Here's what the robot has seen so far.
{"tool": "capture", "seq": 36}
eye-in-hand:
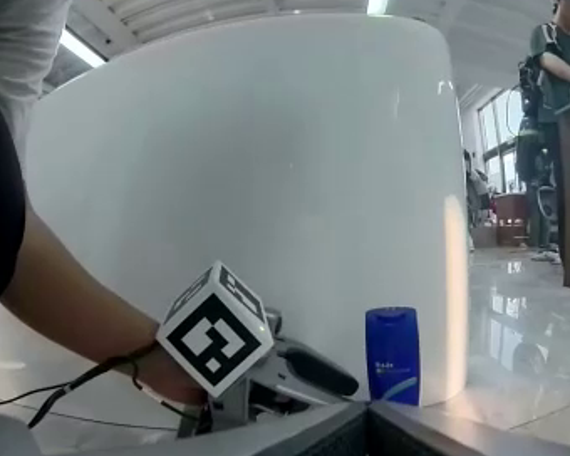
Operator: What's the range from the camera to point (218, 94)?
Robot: 33.0 cm
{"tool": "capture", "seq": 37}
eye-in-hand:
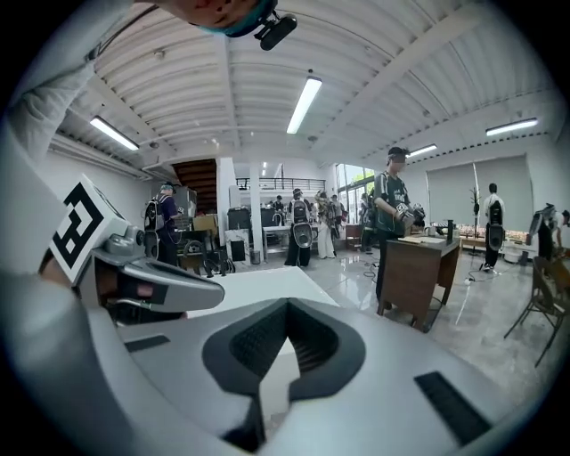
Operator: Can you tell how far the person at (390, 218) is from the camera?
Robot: 117.0 cm
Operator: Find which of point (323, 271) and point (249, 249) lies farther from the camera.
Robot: point (249, 249)
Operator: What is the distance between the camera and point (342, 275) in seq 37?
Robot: 208.9 cm
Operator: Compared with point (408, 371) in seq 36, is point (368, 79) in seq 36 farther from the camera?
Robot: yes
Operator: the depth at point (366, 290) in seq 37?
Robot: 151.8 cm
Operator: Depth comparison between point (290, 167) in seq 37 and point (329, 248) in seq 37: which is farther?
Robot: point (290, 167) in seq 37
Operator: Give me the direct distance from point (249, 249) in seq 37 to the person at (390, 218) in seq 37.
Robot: 245.5 cm
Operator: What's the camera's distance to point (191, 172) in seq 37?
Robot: 316.9 cm
